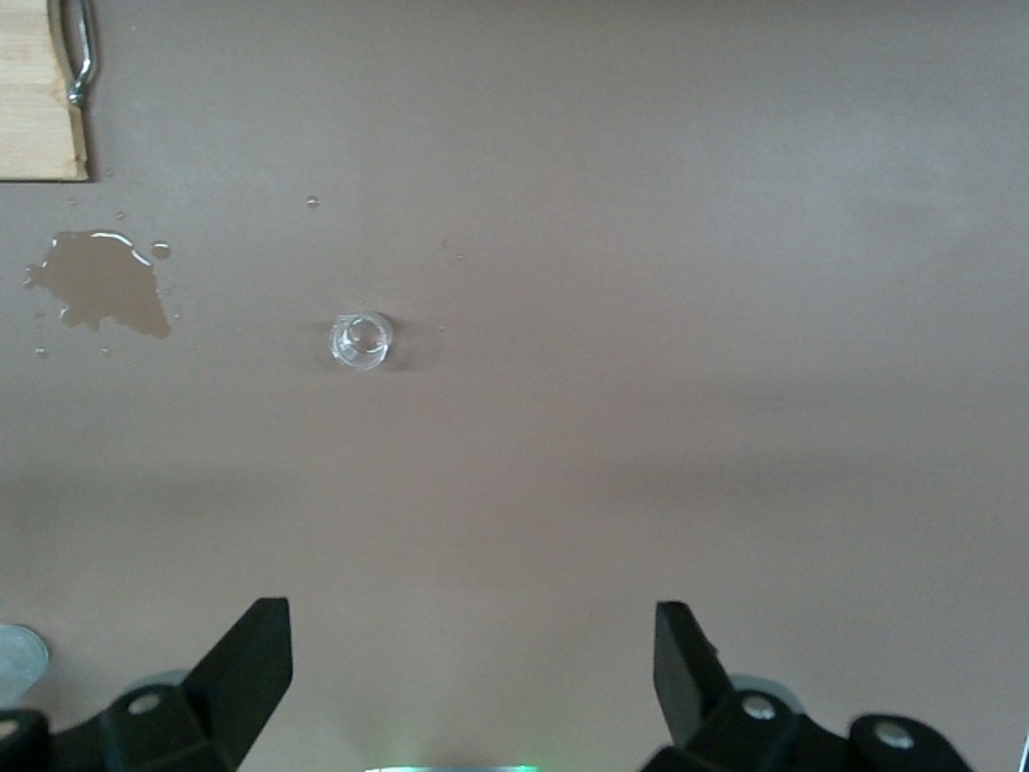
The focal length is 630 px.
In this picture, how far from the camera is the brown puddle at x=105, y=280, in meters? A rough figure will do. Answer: Approximately 0.57 meters.
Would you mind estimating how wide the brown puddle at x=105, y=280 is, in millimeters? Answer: Approximately 117 millimeters.
